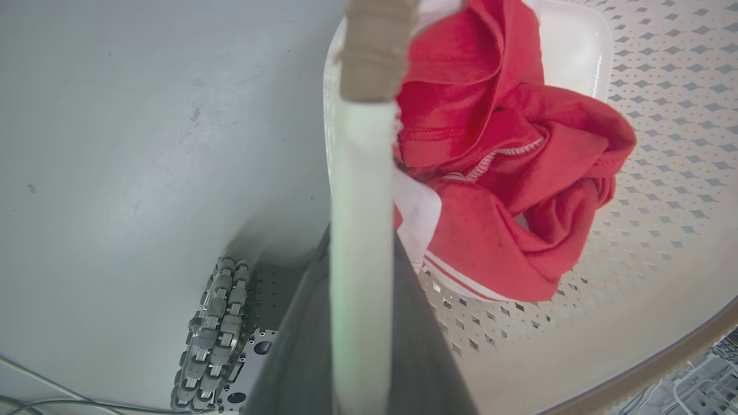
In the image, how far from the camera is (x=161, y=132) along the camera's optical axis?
352 mm

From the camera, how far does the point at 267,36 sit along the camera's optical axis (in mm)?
337

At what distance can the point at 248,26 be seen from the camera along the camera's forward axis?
0.329m

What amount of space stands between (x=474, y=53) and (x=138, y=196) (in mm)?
438

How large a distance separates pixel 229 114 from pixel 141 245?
234mm

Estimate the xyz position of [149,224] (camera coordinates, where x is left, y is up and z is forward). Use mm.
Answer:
(307, -40, 389)

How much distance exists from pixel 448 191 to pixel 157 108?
0.372 meters

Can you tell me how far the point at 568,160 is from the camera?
0.156 meters

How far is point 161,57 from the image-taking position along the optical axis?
12.74 inches

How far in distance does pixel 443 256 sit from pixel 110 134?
41.7 cm

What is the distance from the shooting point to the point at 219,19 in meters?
0.322

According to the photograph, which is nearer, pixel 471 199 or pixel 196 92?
pixel 471 199

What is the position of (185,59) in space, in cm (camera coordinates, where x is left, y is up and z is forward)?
(21.7, 16.3, 33.0)

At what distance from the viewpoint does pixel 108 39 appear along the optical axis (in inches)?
11.94

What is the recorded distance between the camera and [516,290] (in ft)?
0.528

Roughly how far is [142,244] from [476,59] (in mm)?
478

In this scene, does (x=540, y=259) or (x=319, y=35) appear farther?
(x=319, y=35)

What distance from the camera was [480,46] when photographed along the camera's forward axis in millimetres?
145

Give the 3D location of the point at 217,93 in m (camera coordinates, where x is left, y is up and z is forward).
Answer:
(0.189, 0.129, 0.350)

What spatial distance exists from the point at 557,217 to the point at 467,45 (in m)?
0.111
